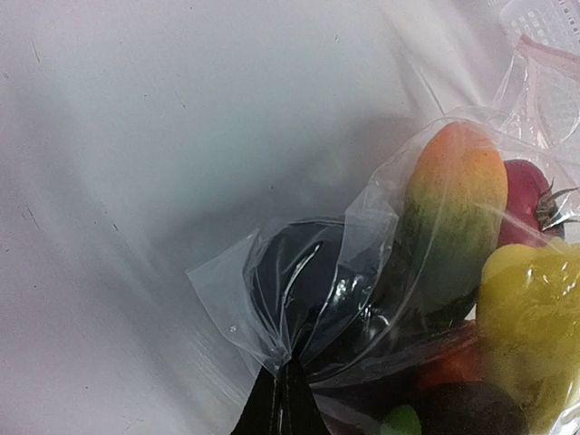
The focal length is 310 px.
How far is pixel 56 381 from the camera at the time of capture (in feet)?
0.394

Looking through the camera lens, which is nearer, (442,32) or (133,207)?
(133,207)

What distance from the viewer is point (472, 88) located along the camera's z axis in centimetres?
21.6

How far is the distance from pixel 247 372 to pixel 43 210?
13.8cm

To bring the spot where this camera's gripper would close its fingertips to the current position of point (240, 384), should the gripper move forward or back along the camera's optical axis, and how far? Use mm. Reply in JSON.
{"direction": "forward", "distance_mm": 59}

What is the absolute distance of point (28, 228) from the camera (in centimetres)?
12.0

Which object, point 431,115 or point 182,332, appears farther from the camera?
point 431,115

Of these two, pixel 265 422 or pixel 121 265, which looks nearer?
pixel 265 422

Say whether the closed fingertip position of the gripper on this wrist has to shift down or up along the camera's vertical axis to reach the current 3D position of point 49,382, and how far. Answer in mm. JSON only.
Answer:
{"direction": "down", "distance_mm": 42}

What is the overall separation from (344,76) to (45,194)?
181 mm

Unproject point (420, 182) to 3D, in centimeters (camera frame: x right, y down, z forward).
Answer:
(7.3, -1.5, 15.1)

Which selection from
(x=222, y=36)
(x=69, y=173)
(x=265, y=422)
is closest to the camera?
(x=265, y=422)

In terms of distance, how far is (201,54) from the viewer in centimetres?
14.9

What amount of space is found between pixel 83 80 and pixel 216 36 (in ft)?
0.250

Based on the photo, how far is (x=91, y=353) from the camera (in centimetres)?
12.8

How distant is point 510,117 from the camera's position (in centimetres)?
23.3

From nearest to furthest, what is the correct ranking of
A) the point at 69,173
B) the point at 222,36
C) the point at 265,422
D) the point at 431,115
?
the point at 265,422 < the point at 69,173 < the point at 222,36 < the point at 431,115

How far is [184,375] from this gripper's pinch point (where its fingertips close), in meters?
0.079

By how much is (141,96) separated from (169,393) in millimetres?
157

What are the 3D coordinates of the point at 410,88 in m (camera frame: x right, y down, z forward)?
(0.090, -0.086, 0.191)

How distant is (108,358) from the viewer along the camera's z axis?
131mm

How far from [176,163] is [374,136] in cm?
11.7

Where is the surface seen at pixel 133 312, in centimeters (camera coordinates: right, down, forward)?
(-7.3, 5.0, 13.6)

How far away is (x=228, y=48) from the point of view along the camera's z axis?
15.3cm

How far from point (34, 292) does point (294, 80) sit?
18.3 centimetres

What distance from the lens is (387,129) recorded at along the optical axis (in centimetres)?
18.4

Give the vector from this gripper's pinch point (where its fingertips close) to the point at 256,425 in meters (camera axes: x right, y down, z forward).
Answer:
(-0.005, -0.005, -0.035)
